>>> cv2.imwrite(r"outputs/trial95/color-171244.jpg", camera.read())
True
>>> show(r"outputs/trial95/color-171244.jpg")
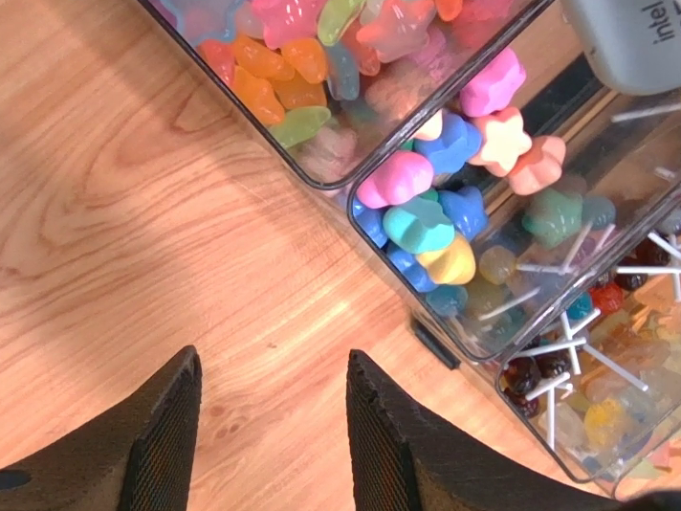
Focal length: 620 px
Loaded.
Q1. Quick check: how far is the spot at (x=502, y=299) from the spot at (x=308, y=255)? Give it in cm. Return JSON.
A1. {"estimate_cm": 7.5}

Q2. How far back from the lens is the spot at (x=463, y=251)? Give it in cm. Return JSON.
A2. {"estimate_cm": 22.2}

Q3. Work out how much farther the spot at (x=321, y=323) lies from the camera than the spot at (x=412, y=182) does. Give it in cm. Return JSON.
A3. {"estimate_cm": 3.8}

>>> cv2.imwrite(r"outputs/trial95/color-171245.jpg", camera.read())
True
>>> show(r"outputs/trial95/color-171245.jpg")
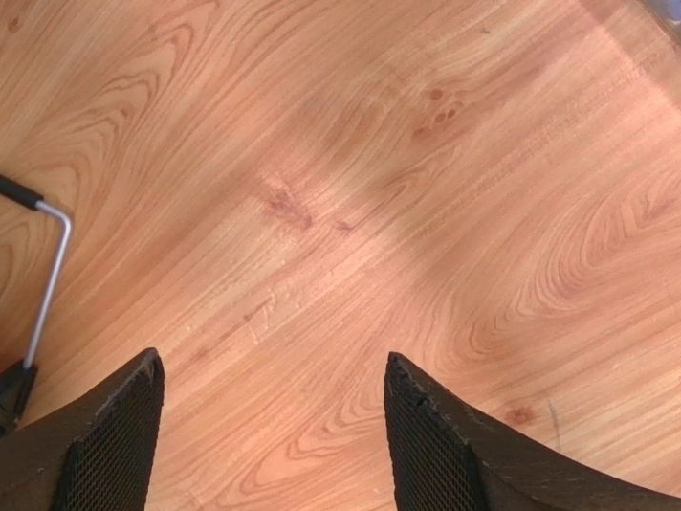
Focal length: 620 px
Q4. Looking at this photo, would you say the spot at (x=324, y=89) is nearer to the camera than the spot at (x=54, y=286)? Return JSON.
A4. {"estimate": true}

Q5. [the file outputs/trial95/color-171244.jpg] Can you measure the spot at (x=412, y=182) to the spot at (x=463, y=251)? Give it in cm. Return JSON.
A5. {"estimate_cm": 3.4}

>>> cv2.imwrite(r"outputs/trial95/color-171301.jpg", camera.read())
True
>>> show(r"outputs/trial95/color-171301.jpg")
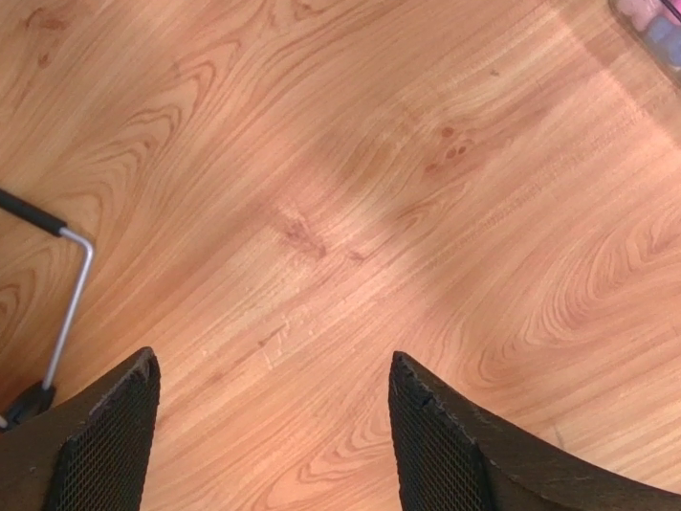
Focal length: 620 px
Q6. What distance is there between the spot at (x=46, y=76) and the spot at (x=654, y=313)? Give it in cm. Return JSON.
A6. {"estimate_cm": 34.7}

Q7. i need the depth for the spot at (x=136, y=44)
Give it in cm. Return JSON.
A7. {"estimate_cm": 32.5}

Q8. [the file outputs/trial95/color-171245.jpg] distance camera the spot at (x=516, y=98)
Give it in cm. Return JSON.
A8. {"estimate_cm": 30.1}

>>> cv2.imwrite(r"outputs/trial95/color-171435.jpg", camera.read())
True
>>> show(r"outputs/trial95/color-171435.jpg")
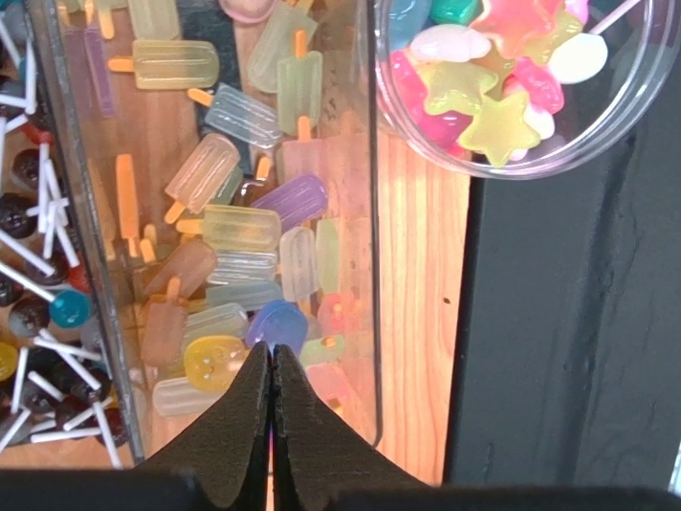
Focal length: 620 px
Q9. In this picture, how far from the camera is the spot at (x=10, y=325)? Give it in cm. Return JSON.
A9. {"estimate_cm": 21.5}

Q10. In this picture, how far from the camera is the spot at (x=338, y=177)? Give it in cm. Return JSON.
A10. {"estimate_cm": 23.9}

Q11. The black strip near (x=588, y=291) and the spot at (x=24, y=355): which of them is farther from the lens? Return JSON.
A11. {"estimate": "black strip near (x=588, y=291)"}

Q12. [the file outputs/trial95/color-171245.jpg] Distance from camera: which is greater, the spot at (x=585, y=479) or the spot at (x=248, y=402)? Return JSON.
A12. {"estimate": "spot at (x=248, y=402)"}

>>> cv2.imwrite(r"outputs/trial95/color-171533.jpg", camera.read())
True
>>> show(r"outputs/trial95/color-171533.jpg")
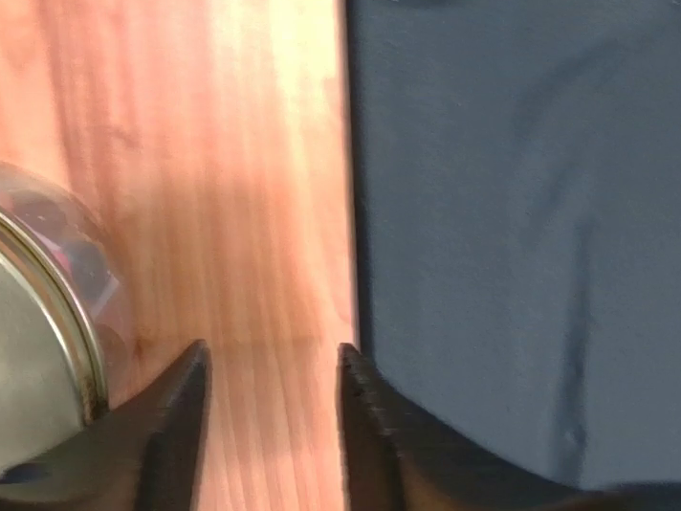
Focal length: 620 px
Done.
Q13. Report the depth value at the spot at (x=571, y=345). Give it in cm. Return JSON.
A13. {"estimate_cm": 18.0}

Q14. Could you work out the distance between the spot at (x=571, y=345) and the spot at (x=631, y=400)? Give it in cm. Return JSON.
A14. {"estimate_cm": 2.6}

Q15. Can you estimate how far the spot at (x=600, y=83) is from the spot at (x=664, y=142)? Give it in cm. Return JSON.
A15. {"estimate_cm": 2.5}

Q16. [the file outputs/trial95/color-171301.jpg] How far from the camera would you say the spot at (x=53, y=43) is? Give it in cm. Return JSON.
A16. {"estimate_cm": 32.9}

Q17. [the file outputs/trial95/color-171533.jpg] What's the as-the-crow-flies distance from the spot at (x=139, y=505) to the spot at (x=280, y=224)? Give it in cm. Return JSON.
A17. {"estimate_cm": 9.8}

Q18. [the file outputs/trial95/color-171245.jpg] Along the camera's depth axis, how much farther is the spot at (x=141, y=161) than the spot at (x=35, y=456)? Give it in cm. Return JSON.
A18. {"estimate_cm": 25.2}

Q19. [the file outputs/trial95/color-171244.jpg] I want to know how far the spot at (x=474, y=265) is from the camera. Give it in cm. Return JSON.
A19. {"estimate_cm": 24.3}

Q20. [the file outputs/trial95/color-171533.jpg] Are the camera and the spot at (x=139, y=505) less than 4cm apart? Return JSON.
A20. {"estimate": false}

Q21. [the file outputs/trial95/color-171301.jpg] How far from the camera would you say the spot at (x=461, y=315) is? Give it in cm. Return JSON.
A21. {"estimate_cm": 34.1}

